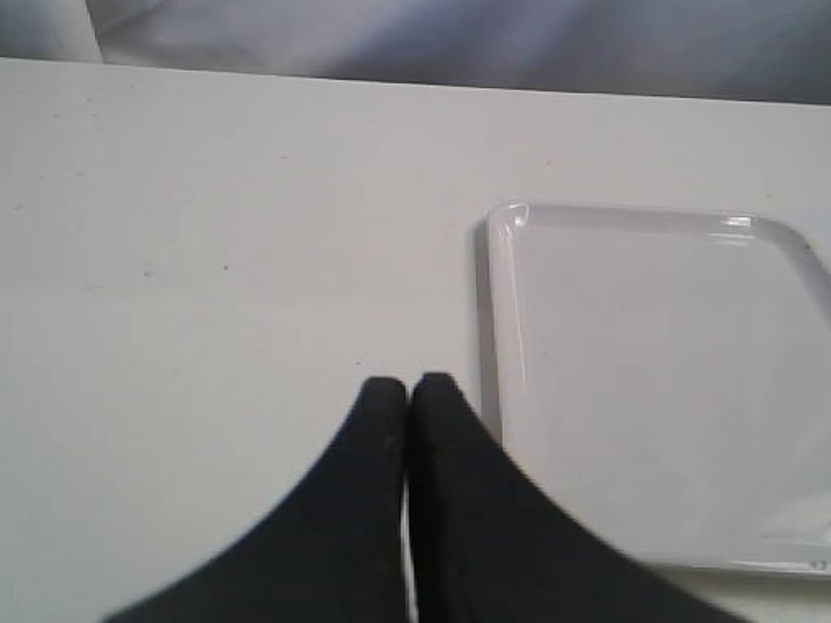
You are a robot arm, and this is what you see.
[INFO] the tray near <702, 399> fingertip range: 298 mm.
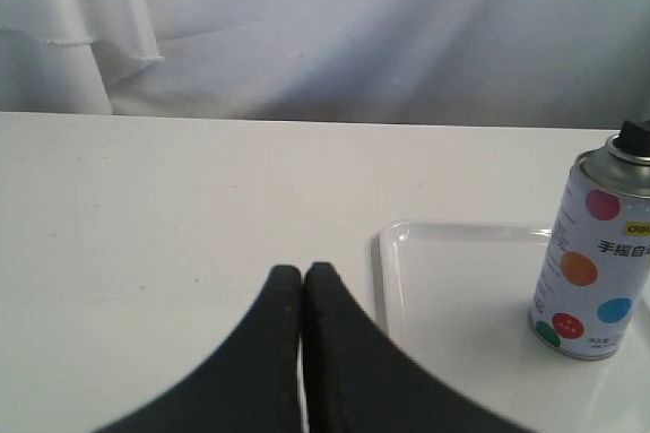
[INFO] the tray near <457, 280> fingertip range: 354 mm.
